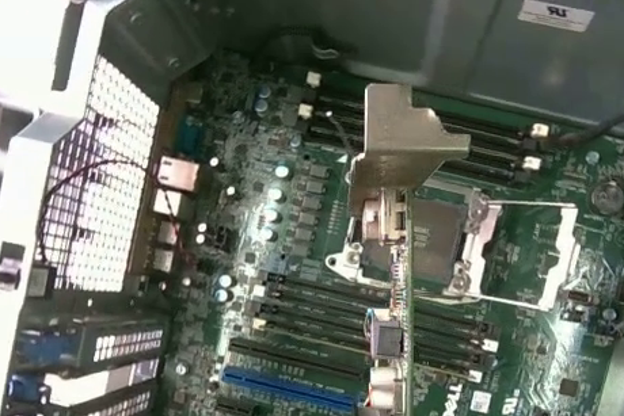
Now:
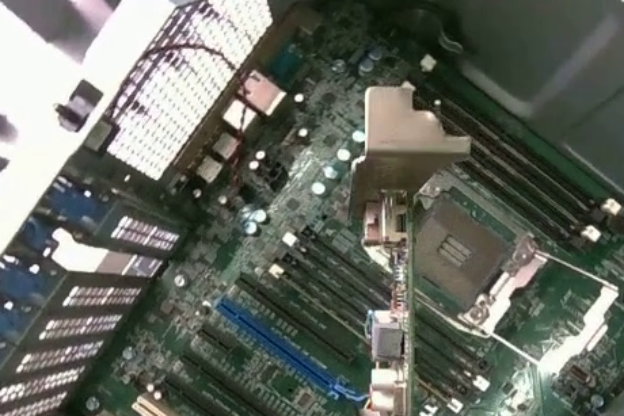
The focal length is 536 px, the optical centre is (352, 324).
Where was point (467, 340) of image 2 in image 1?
[462, 311]
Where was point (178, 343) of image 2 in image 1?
out of view
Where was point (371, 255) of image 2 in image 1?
[340, 272]
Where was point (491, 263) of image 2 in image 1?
[452, 231]
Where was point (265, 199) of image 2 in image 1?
[224, 264]
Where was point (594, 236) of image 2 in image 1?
[536, 164]
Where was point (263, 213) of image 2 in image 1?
[228, 277]
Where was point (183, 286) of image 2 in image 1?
[186, 372]
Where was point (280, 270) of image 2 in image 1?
[262, 322]
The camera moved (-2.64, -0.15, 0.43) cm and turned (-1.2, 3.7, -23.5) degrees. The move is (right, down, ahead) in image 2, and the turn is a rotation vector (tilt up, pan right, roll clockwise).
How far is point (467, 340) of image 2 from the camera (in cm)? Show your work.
Same point in image 1: (462, 311)
Lens distortion: small
With the camera's turn undone = (462, 311) rotated by (1.2, -3.7, 23.5) degrees = (426, 338)
Parallax in x = 426 - 467 = -41 px
Pixels from centre = 426 - 352 = 74 px
Depth = (focal length * move right - pixels from centre * move ahead) / parallax = (536 * (-2.64) - 74 * 0.43) / (-41) = (-1415.04 - 31.82) / (-41) = -1446.86 / (-41) = 35.3 cm
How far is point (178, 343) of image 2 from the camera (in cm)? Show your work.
Same point in image 1: out of view, so can't triangulate
Depth ~ 34.7 cm
